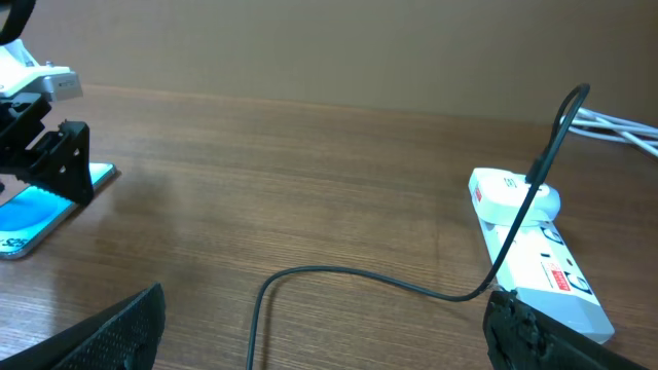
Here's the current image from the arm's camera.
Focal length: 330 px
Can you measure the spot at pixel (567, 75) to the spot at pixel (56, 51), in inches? About 34.8 inches
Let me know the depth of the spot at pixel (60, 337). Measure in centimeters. About 6.4 centimeters
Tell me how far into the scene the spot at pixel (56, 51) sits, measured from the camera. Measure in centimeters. About 60.9 centimeters
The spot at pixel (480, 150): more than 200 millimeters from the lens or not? Yes
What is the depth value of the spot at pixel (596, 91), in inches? About 20.7 inches
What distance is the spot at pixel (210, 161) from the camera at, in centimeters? About 42.6 centimeters
